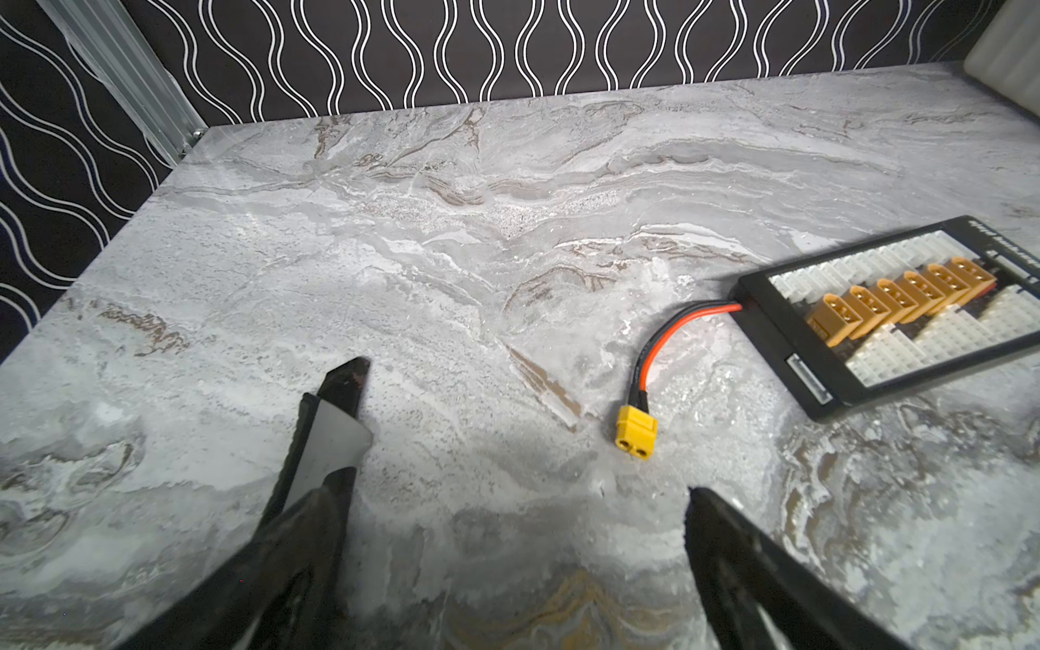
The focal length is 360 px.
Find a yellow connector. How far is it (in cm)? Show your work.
Pixel: (637, 425)
Opposite edges: (631, 453), (640, 410)
Span in the image = sqrt((640 - 631)^2 + (453 - 410)^2) = 44 px
Real span ≈ 1.7 cm
Depth = focal length * real span / span in the image = 360 * 1.7 / 44 = 13.9 cm
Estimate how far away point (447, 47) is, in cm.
36.1
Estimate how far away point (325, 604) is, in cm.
12.3
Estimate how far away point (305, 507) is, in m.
0.083
